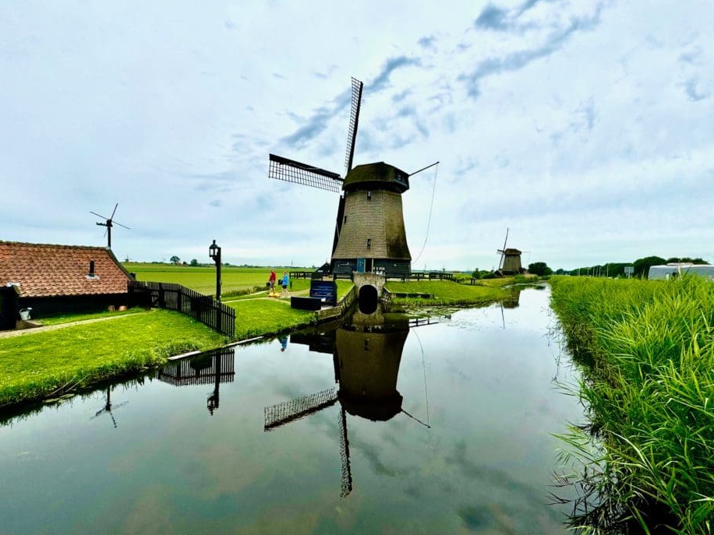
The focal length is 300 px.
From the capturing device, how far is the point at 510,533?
13.9 feet

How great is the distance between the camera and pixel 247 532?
4020 millimetres

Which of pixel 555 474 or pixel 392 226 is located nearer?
pixel 555 474

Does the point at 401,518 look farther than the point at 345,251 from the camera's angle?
No

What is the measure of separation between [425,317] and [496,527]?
1866cm

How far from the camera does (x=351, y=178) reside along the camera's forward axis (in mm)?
30089

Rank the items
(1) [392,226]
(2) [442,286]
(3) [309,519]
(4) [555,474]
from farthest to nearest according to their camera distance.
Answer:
(2) [442,286]
(1) [392,226]
(4) [555,474]
(3) [309,519]

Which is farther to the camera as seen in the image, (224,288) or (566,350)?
(224,288)

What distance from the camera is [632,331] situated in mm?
6520

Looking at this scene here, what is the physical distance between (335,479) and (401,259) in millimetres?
25091

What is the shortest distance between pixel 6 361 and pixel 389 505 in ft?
35.5

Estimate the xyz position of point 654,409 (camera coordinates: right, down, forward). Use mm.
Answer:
(3842, 1849, 3946)

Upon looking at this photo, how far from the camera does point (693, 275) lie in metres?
9.34

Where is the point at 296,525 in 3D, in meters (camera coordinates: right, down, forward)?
(-0.88, 3.71, 4.19)

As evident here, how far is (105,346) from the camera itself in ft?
32.7

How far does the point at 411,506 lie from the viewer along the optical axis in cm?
467

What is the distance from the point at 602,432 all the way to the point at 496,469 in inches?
114

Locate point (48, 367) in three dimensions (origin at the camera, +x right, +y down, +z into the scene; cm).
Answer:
(-867, 282, 824)

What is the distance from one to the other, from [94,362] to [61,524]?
6211 mm

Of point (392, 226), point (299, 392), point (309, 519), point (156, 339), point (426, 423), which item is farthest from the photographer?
point (392, 226)

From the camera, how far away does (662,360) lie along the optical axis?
5.11 metres

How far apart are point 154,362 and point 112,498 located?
637cm

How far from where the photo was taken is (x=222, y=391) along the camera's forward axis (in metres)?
8.78
